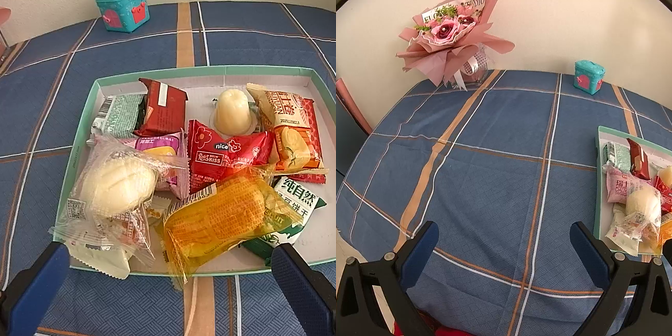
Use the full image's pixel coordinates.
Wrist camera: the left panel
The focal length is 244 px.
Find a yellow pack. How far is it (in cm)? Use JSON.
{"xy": [223, 218], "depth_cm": 14.8}
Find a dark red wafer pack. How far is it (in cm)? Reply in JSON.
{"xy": [164, 107], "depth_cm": 23.9}
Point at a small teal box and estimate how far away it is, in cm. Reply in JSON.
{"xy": [122, 8], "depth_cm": 35.5}
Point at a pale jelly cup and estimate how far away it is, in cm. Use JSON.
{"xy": [233, 111], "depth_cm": 20.2}
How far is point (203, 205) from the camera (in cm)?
15.4
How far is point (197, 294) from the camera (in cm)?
18.0
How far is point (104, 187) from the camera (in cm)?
15.7
